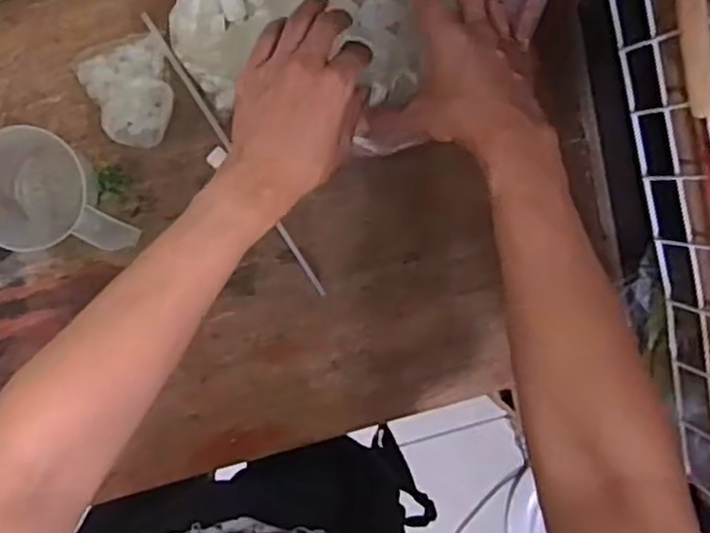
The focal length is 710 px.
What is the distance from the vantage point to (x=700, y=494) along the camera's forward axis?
0.74 meters

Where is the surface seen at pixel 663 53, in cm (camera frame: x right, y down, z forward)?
(24.2, -17.3, 64.8)

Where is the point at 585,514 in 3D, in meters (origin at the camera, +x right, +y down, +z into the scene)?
(0.122, 0.138, 0.428)

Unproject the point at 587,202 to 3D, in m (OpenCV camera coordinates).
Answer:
(0.239, -0.067, 0.832)

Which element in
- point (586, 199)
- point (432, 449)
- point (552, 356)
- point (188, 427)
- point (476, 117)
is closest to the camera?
point (552, 356)

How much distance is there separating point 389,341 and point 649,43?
33.6cm

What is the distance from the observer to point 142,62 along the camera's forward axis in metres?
0.63

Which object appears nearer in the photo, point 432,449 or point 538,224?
point 538,224

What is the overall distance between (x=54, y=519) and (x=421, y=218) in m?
0.45

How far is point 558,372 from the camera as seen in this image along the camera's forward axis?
467 mm

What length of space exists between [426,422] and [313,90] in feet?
3.56

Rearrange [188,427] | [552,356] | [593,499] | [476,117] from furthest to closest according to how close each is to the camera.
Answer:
[188,427], [476,117], [552,356], [593,499]

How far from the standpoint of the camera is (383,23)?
0.62 metres

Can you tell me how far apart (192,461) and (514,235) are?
0.39 meters

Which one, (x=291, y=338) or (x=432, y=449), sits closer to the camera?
(x=291, y=338)

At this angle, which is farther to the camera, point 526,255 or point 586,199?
point 586,199

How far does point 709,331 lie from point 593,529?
327 millimetres

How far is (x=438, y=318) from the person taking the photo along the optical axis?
70.8cm

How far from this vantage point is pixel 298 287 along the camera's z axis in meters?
0.69

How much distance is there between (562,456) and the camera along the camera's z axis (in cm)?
45.0

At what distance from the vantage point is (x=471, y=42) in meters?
0.54

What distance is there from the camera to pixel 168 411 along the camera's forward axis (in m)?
0.68

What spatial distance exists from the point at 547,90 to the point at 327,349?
0.38 m
